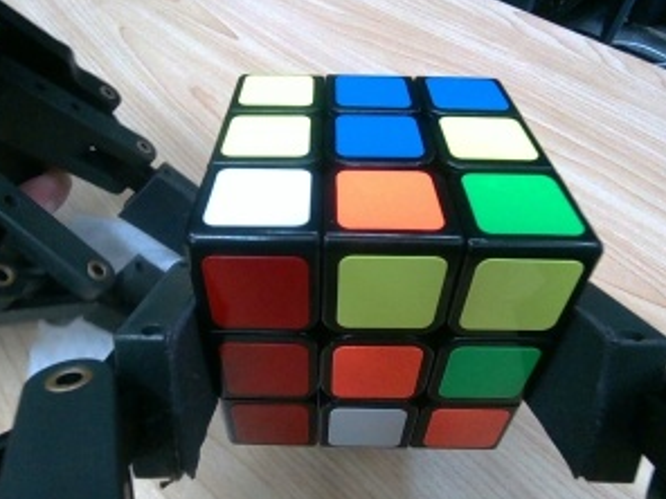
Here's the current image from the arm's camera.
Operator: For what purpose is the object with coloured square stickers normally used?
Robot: It is a puzzle that is solved by turning its layers until each face shows a single colour.
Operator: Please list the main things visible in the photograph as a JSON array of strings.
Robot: ["puzzle cube", "black gripper parts", "wood-grain surface", "white material"]
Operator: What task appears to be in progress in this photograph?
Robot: A black gripper appears to be grasping or holding a puzzle cube.
Operator: Please check if the scrambled puzzle cube at (x=381, y=266)'s width goes beyond 1.1 in. Format: JSON
Robot: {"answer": true}
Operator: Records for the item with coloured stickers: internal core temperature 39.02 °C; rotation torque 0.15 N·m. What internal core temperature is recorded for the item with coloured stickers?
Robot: 39.02 °C
